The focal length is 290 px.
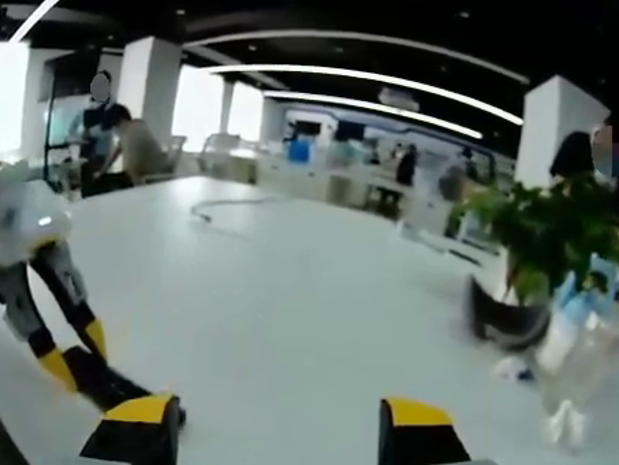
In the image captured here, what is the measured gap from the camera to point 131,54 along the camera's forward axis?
280.3 cm

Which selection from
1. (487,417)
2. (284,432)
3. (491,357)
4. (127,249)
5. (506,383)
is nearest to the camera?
(284,432)

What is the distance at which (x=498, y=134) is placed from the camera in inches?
168.57

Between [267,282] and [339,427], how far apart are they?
11.05 inches

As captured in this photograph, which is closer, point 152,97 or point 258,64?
point 152,97

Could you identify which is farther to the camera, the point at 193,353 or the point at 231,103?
the point at 231,103

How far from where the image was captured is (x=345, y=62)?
12.928ft

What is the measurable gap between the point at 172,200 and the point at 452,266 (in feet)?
2.839

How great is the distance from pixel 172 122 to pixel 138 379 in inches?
163.26

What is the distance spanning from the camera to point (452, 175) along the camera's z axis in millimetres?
2952

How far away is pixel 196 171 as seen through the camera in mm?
2794

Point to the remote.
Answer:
[130, 394]

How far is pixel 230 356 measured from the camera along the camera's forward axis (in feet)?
0.943

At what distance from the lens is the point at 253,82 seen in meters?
4.878

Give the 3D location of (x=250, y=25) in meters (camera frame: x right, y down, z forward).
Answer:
(-0.635, -2.636, 2.909)

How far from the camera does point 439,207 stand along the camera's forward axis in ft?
8.162

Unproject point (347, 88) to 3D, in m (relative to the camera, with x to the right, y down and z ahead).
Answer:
(0.735, -2.573, 4.688)

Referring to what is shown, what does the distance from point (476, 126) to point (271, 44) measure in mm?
3705
